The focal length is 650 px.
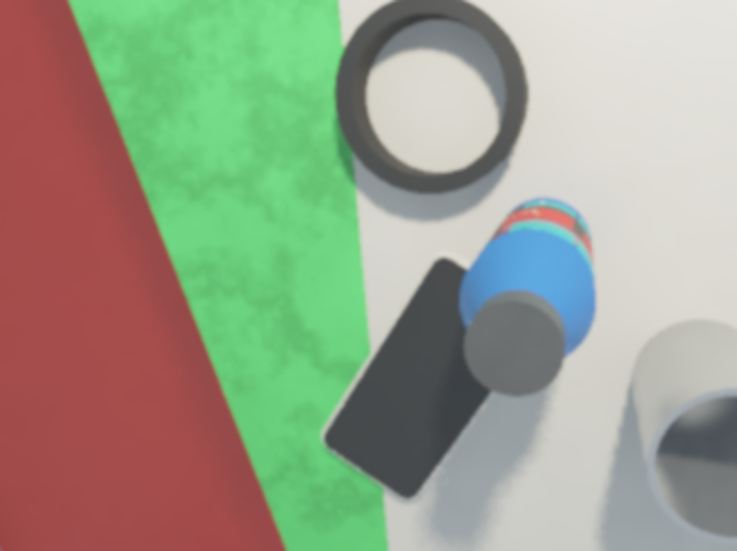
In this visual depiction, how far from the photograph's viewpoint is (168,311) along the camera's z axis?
139.7 centimetres

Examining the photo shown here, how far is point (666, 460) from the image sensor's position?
0.30 m

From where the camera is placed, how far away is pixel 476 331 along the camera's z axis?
19.0 centimetres

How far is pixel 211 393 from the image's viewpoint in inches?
55.74

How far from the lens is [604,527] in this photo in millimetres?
362
